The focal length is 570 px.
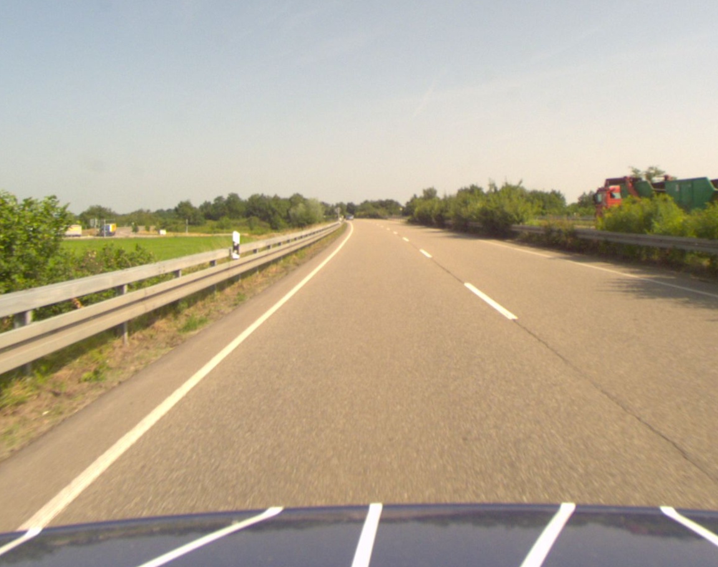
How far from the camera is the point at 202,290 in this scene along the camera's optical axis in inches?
377

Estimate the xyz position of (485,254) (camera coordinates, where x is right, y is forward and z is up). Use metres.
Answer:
(4.74, 21.05, 1.12)

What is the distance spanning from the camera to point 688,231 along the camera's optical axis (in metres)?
13.2

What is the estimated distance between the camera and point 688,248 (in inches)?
513

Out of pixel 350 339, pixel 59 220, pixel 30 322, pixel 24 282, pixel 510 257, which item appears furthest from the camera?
pixel 510 257

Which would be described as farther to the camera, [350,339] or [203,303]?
[203,303]

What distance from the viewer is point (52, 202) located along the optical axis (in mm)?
10685

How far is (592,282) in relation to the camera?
12233mm

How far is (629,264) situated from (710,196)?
11.7m

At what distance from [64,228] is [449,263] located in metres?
11.1

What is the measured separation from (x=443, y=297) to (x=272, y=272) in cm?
719

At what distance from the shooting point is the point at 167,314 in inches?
310

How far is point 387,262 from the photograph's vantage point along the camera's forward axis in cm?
1928

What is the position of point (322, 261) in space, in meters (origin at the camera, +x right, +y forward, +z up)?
(-1.30, 21.00, 0.88)

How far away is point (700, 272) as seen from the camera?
1279 cm

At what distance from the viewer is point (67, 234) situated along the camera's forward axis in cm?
1100

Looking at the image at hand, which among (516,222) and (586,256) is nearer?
(586,256)

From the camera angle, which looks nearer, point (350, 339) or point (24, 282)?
point (350, 339)

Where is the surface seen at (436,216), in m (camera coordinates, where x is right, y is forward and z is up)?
(7.86, 56.30, 6.84)

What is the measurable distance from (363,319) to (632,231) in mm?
10264

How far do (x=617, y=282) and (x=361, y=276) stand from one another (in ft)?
21.2

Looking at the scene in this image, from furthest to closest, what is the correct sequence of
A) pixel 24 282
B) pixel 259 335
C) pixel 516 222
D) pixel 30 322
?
1. pixel 516 222
2. pixel 24 282
3. pixel 259 335
4. pixel 30 322

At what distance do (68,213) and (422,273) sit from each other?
864 centimetres
